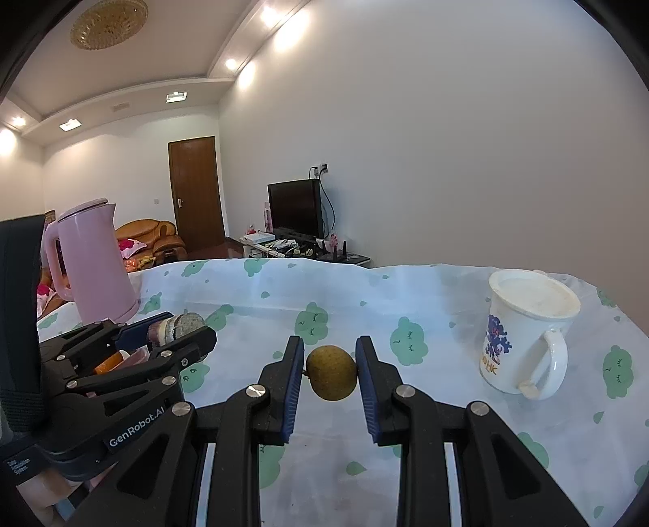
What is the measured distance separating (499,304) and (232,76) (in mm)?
4162

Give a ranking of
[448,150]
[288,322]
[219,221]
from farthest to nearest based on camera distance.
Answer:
1. [219,221]
2. [448,150]
3. [288,322]

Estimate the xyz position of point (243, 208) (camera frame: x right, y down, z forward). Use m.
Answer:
(-1.166, -0.982, 3.229)

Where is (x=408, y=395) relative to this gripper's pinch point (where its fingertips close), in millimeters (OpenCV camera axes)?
(26, 2, -56)

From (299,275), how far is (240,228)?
3542 mm

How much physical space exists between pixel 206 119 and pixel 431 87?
13.572ft

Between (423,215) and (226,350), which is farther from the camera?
(423,215)

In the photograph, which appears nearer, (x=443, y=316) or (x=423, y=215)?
(x=443, y=316)

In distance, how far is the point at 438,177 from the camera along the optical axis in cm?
108.3

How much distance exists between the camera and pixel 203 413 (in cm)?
6.8

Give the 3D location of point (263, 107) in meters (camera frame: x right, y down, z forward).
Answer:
(-0.703, -1.876, 2.178)

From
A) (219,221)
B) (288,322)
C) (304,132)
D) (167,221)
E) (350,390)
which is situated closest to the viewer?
(350,390)

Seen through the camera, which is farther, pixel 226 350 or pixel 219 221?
pixel 219 221

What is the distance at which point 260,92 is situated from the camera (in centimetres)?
216.0

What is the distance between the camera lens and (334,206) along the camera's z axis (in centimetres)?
176.3

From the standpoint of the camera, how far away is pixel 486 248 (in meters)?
0.989

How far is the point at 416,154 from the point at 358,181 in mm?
465

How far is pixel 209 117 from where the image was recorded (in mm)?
3411

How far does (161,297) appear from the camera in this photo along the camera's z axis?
390mm

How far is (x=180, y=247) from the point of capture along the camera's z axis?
2906 millimetres

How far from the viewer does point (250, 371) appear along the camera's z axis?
241mm

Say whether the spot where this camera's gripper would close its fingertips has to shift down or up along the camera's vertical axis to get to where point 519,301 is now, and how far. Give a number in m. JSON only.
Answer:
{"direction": "up", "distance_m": 0.019}

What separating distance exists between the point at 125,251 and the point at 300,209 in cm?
259.2

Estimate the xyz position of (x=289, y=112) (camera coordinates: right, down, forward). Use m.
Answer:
(-0.353, -1.518, 1.868)

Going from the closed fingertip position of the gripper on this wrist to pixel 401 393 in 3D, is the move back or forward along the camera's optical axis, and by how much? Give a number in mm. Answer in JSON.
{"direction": "back", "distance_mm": 54}

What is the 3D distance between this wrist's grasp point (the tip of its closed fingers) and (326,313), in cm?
19.1

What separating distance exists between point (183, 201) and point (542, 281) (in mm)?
4562
